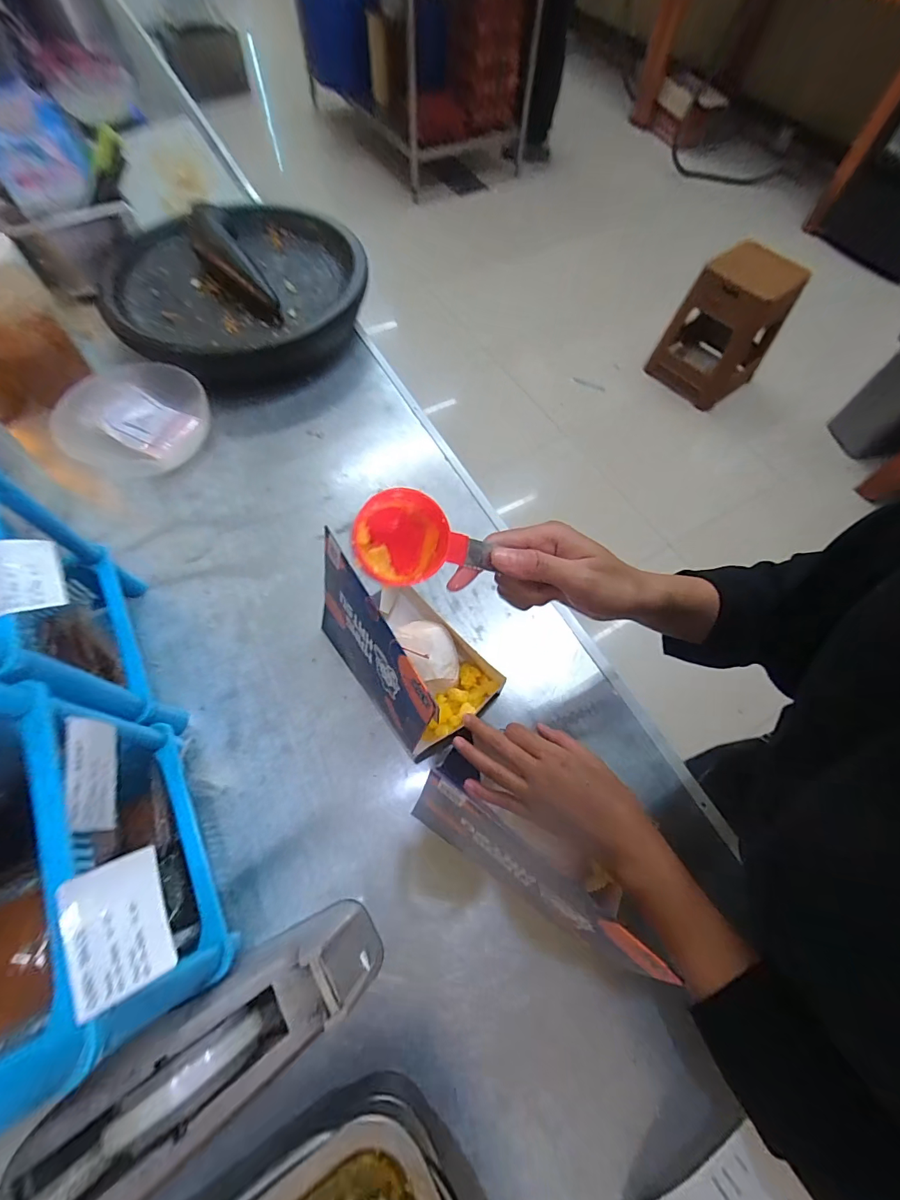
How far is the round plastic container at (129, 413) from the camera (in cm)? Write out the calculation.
Opposite edges: (49, 420), (211, 420)
Physical span ≈ 20.9 cm
Span in pixels = 211 − 49 = 162 px
Focal length ≈ 440 px
Depth = focal length × physical span ÷ span in pixels = 440 × 20.9 ÷ 162 = 56.8 cm
